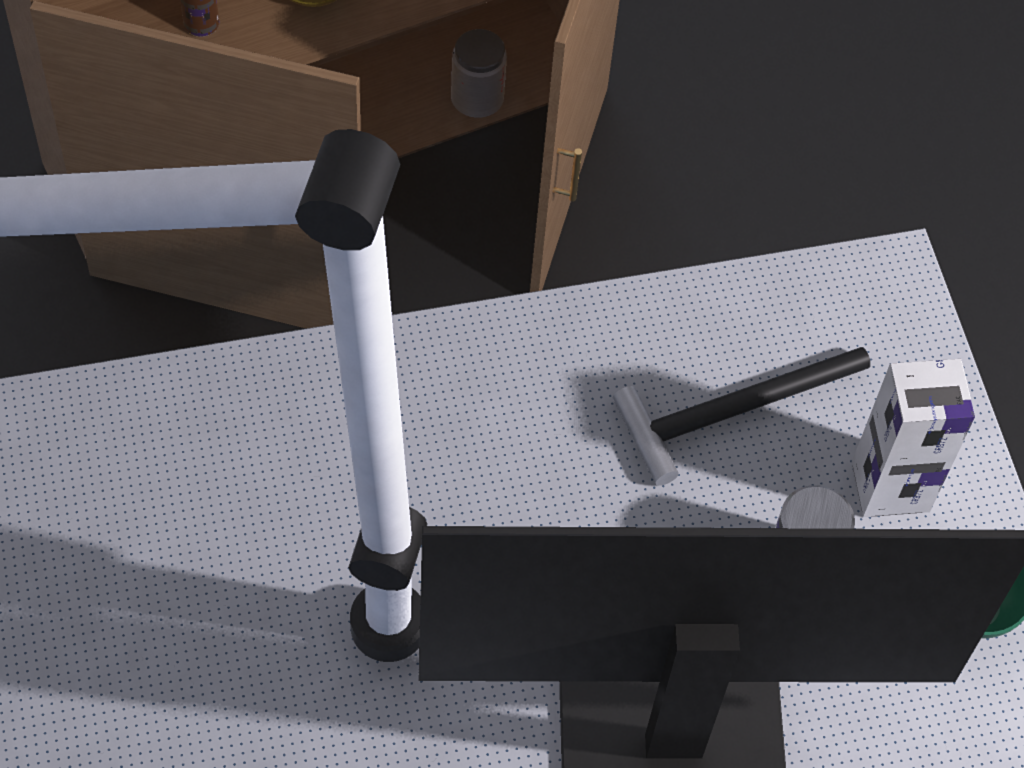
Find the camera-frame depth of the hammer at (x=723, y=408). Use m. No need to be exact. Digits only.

2.3

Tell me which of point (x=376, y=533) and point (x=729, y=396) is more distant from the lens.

point (x=729, y=396)

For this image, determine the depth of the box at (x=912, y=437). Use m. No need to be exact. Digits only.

2.1

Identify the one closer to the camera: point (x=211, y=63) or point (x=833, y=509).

point (x=833, y=509)

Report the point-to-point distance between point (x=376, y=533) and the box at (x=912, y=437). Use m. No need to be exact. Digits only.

0.5

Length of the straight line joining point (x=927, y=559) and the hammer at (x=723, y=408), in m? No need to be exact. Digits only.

0.5

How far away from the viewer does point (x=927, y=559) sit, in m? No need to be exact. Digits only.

1.8

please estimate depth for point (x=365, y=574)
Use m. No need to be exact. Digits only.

2.0

